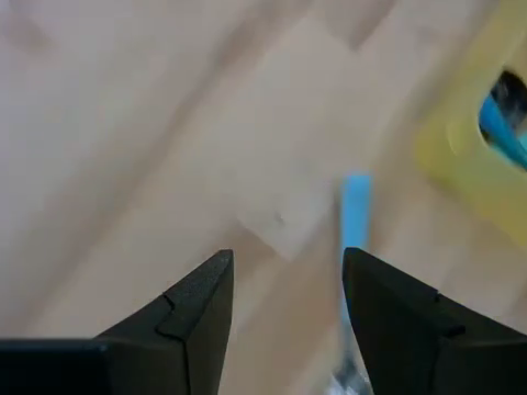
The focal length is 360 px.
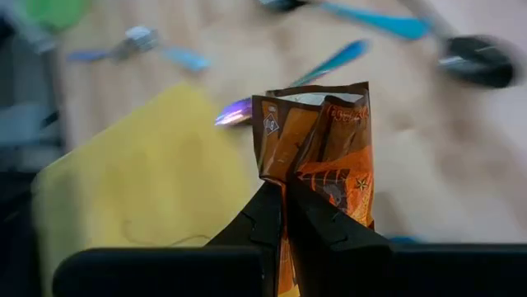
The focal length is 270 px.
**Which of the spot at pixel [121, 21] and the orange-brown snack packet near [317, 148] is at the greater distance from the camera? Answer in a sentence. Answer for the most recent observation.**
I think the spot at pixel [121, 21].

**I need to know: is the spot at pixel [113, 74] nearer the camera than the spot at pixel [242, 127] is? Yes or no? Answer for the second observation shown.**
No.

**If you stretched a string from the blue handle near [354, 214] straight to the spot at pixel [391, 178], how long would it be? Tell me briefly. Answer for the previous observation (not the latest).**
4.0cm

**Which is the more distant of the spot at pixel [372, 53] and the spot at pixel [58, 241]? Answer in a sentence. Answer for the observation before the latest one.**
It would be the spot at pixel [372, 53].

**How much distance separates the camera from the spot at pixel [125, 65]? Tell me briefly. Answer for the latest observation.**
Maybe 41.7cm.

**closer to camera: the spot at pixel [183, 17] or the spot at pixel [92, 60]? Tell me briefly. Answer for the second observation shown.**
The spot at pixel [183, 17], I think.

